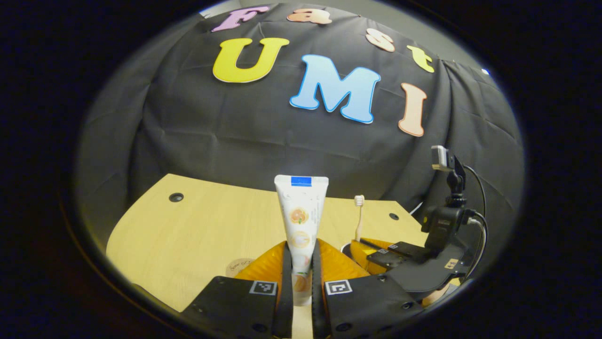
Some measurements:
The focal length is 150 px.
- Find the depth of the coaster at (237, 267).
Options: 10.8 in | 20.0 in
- 10.8 in
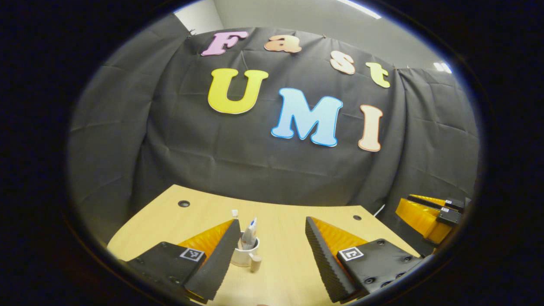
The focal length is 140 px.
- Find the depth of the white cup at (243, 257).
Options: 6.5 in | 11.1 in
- 11.1 in
